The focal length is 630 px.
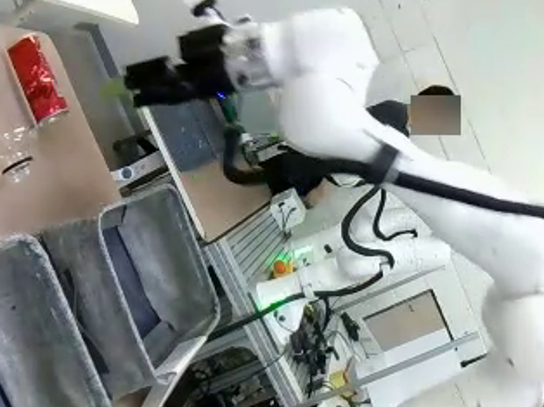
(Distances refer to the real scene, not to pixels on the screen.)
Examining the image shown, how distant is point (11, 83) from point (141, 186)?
1226 mm

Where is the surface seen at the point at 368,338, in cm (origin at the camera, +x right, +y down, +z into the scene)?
(39.4, 55.2, 251.8)

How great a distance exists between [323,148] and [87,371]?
320 mm

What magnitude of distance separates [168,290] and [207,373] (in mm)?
1238

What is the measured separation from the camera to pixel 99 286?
2.275 ft

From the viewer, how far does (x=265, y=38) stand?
674mm

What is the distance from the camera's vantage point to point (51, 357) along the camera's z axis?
0.575 meters

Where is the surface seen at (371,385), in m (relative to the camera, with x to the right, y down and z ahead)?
(0.302, 0.549, 1.836)

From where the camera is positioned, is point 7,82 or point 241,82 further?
point 7,82

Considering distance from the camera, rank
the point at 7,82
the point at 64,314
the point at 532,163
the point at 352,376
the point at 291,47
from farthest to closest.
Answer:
the point at 532,163 → the point at 352,376 → the point at 7,82 → the point at 291,47 → the point at 64,314

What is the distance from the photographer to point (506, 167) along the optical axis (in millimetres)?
3013

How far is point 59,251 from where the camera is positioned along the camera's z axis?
69.9 cm

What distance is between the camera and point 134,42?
305.7cm

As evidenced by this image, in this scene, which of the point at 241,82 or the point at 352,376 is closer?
the point at 241,82

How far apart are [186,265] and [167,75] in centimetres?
33.4

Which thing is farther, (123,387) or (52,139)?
(52,139)

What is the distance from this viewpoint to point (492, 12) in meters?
2.864

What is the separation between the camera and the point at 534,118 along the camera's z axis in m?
2.950

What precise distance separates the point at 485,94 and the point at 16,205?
2660 millimetres

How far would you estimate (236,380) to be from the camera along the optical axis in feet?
6.685

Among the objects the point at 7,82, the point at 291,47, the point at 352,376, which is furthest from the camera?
the point at 352,376

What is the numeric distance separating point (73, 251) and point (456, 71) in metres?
2.610

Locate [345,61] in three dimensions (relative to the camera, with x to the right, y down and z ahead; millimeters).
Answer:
(76, -151, 651)
